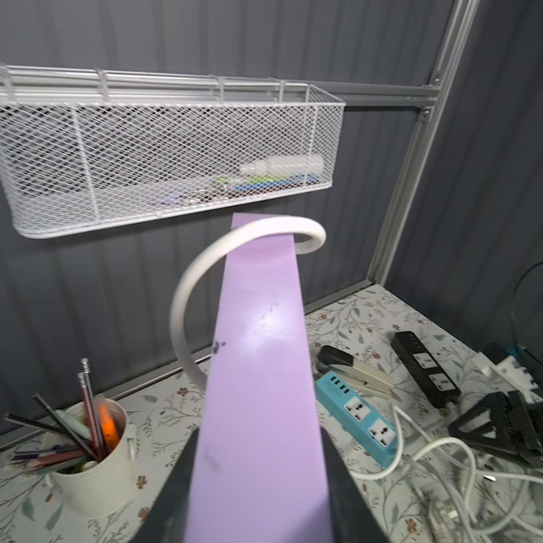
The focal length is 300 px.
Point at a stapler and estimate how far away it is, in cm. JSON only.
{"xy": [363, 378], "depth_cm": 57.4}
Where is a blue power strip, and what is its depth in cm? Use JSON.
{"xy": [360, 419], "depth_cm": 50.8}
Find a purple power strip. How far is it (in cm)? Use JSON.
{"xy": [258, 483], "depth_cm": 6.5}
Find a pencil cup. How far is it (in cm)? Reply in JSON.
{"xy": [95, 491], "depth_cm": 36.9}
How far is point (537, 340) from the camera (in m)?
0.618
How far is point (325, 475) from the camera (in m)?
0.067
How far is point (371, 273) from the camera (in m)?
0.906
